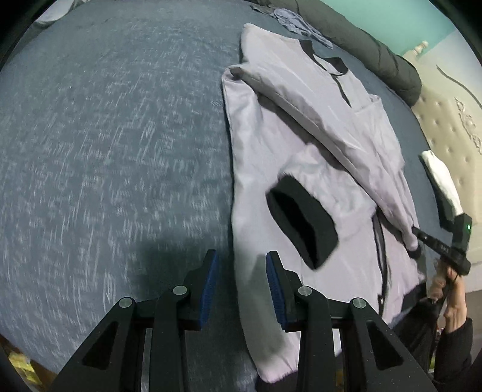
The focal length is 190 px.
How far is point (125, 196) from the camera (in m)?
0.15
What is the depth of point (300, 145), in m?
0.24
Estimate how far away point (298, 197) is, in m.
0.18
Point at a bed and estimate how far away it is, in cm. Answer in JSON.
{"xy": [114, 145], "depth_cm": 15.2}
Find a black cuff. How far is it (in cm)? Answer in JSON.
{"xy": [301, 220], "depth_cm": 18.2}
